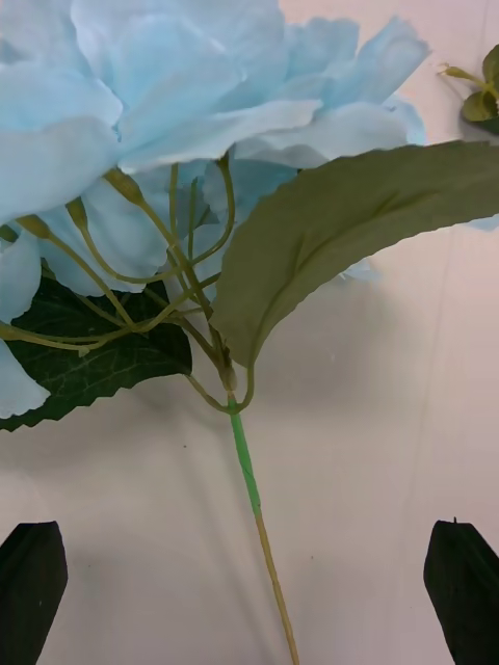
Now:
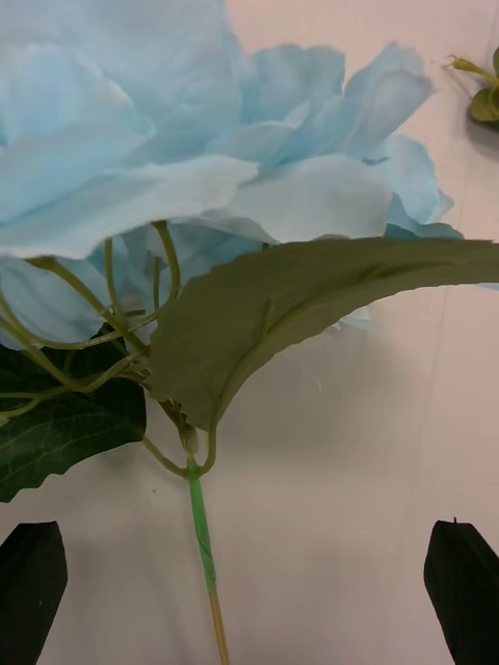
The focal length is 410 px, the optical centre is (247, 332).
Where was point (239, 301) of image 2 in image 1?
[284, 229]
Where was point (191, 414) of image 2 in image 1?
[234, 349]
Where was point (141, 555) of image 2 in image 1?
[181, 494]
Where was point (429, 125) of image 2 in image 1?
[427, 123]
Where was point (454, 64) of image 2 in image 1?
[447, 71]
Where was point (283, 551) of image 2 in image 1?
[307, 497]
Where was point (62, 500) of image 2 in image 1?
[113, 440]
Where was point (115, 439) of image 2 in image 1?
[169, 369]
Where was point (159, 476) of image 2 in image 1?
[196, 423]
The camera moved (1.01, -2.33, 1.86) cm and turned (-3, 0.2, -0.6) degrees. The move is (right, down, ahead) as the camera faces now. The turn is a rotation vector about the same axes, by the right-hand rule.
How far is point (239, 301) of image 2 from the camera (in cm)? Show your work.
Same point in image 1: (284, 229)
Lens distortion: small
Without the rotation = (284, 229) rotated by (3, -0.2, 0.6) degrees = (284, 206)
Disparity in y = 206 - 301 = -95 px
Pixels from centre = 206 - 332 = -126 px
Depth = (focal length * move down - pixels from centre * move ahead) / disparity = (410 * (-2.33) - (-126) * 1.86) / (-95) = (-955.3 - (-234.36)) / (-95) = -720.94 / (-95) = 7.6 cm
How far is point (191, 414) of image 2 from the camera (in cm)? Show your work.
Same point in image 1: (234, 349)
Lens distortion: small
Without the rotation = (234, 349) rotated by (3, -0.2, 0.6) degrees = (233, 327)
Disparity in y = 327 - 414 = -87 px
Pixels from centre = 327 - 332 = -5 px
Depth = (focal length * move down - pixels from centre * move ahead) / disparity = (410 * (-2.33) - (-5) * 1.86) / (-87) = (-955.3 - (-9.3)) / (-87) = -946 / (-87) = 10.9 cm
